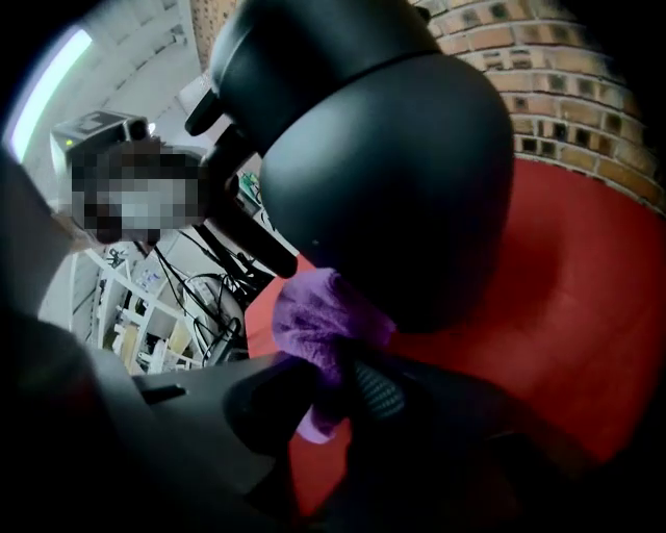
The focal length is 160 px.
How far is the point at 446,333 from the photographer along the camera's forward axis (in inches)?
4.31

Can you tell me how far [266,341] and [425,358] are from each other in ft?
0.734

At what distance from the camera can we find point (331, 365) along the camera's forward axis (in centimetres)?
8.2

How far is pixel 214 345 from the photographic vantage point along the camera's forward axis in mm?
457

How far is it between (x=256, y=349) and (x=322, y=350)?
8.32 inches

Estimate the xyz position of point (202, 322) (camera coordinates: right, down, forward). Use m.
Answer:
(-0.454, 0.206, 0.438)

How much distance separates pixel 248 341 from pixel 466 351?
1.048 ft

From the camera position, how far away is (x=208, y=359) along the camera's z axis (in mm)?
431

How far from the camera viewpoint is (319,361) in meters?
0.082

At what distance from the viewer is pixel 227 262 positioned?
1.713 feet

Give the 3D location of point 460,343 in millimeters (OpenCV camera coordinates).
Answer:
(105, 65, 98)

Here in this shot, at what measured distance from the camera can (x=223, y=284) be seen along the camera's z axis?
1.723 feet

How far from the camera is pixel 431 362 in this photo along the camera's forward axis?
0.340ft

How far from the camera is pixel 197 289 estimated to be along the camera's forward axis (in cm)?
44.3

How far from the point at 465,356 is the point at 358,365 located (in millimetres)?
92

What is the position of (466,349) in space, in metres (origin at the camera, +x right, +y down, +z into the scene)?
(0.108, 0.069, 0.092)
